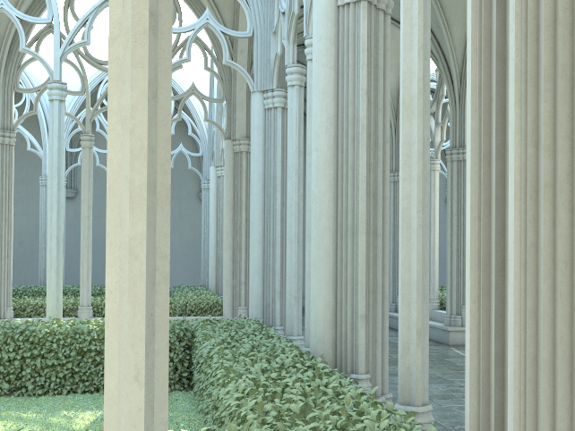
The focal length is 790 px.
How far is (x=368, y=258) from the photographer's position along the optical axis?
253 inches

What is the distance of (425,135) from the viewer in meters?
5.05

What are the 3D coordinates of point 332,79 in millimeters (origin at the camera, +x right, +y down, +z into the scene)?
(376, -1125, 6593)

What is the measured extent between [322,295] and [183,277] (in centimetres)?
2196

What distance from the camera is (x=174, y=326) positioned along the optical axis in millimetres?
9915

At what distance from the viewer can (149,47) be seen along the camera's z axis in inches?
101

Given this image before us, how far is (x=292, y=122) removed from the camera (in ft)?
31.6

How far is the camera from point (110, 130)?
2.61 m

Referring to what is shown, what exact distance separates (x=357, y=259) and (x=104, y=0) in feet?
20.9

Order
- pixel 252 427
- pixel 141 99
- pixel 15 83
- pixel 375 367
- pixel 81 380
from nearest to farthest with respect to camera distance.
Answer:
pixel 141 99 < pixel 252 427 < pixel 375 367 < pixel 81 380 < pixel 15 83

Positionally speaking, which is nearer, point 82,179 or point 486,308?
point 486,308

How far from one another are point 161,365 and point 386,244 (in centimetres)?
429

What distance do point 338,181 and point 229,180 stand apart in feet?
30.5

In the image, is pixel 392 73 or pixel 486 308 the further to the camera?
pixel 392 73

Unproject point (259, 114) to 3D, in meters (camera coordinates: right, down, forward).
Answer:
(-0.39, -1.40, 11.17)

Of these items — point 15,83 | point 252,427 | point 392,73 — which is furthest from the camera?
point 392,73

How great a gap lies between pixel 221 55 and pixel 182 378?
25.9ft

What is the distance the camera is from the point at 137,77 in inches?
101

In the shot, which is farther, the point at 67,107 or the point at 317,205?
the point at 67,107

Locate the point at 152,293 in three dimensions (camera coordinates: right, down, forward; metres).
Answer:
(-0.43, 0.25, 2.57)

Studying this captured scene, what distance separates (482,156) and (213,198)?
1723 centimetres

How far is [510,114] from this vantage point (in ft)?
9.43

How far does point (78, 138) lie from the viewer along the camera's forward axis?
90.0 ft
